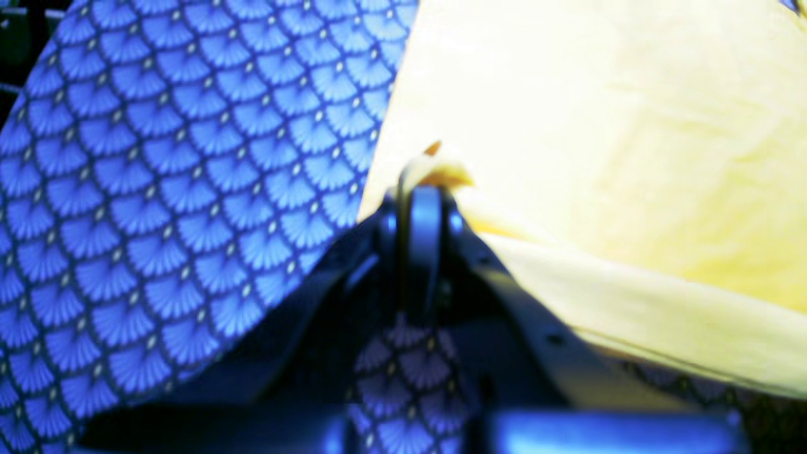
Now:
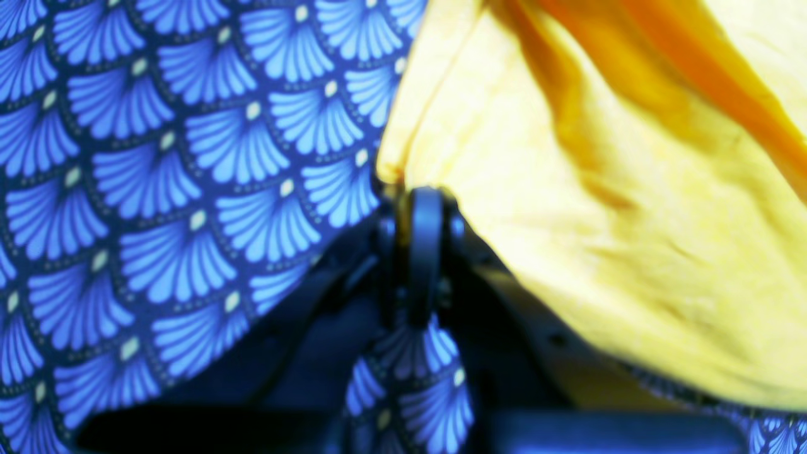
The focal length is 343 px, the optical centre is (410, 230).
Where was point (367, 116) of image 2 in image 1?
[350, 174]
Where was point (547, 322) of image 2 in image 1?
on the gripper
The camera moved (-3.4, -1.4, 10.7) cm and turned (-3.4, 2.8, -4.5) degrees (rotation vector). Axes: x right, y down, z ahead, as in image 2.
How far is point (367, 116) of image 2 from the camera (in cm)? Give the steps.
Same point in image 1: (350, 174)
Lens distortion: small
Corrected for the turn = (350, 174) rotated by (3.4, -2.8, 4.5) degrees = (337, 147)
Disparity in y = 147 - 116 = 31 px
Pixels from centre = 147 - 230 = -83 px
Depth = (focal length · move down - pixels from centre · move ahead) / disparity = (343 · (-1.4) - (-83) · 10.7) / 31 = (-480.2 - (-888.1)) / 31 = 407.9 / 31 = 13.2 cm
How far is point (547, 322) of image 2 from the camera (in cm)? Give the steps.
Same point in image 1: it moves with the camera, so can't triangulate
Depth ≈ 6.7 cm
